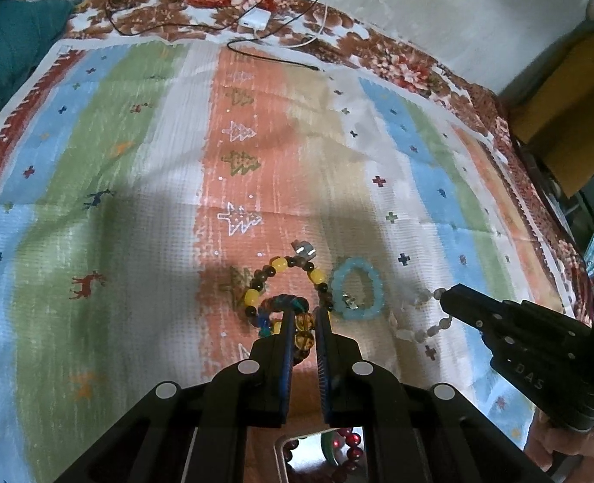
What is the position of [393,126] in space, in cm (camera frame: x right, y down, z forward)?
(18.7, -22.8, 46.4)

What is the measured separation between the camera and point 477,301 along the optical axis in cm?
15.0

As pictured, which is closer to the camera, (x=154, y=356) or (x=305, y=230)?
(x=154, y=356)

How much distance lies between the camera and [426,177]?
0.402 m

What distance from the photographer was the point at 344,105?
434 mm

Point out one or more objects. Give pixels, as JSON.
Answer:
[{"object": "multicolour bead bracelet", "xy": [285, 303]}]

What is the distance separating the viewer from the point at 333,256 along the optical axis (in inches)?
10.69

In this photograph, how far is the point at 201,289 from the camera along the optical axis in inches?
8.20

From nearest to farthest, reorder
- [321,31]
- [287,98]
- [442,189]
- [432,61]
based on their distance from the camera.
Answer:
[287,98]
[442,189]
[321,31]
[432,61]

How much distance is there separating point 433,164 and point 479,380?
0.386 meters

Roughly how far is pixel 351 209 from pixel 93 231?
27.7cm

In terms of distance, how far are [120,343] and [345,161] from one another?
1.085ft

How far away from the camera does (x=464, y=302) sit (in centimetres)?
15.5

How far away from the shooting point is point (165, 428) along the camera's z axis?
0.162 feet

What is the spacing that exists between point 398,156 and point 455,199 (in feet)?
0.441

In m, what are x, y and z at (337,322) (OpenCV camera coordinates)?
(0.038, 0.075, 0.236)

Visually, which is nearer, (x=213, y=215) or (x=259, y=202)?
(x=213, y=215)

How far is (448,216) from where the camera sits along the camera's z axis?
1.248 feet
